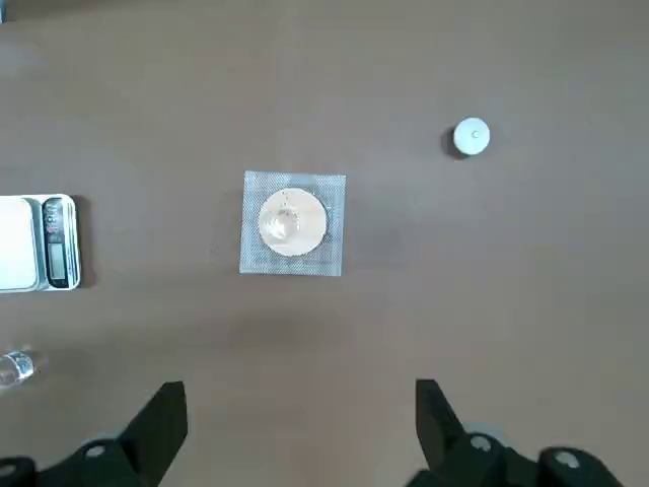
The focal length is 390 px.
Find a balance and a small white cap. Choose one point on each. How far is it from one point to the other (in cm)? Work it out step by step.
Balance: pixel (39, 242), depth ~ 58.8 cm
Small white cap: pixel (472, 136), depth ~ 56.2 cm
Offset across the image ~ 66.2 cm
Depth offset = 58.8 - 56.2 = 2.6 cm
Total distance = sqrt(offset across the image**2 + depth offset**2) = sqrt(66.2**2 + 2.6**2) = 66.3 cm
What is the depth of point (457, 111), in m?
0.59
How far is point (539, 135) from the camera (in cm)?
58.5
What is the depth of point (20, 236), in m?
0.58
